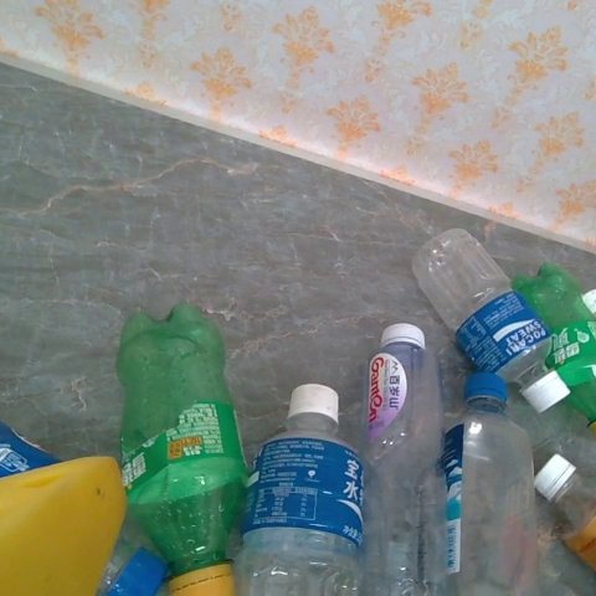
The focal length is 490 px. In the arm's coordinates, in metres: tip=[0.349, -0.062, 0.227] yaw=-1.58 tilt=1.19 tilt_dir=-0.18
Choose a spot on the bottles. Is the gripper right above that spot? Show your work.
Bottles: pixel (303, 496)
Going straight down, the gripper lands: below the picture
Offset right in the picture ≈ 0.029 m
Offset up in the picture ≈ 0.047 m
Picture right, in the arm's axes = (cos(yaw), sin(yaw)) = (cos(-1.58), sin(-1.58)) = (-0.009, -1.000)
Picture up, in the arm's axes = (-sin(yaw), cos(yaw)) = (1.000, -0.009)
Move = offset right * picture right + offset up * picture up = 0.029 * (-0.009, -1.000) + 0.047 * (1.000, -0.009) = (0.047, -0.029) m
New position = tip + move = (0.349, -0.062) + (0.047, -0.029) = (0.396, -0.091) m
Length of the move = sqrt(0.047^2 + (-0.029)^2) = 0.055 m
Lined up (within 0.02 m)? 0.055 >= 0.02, so no
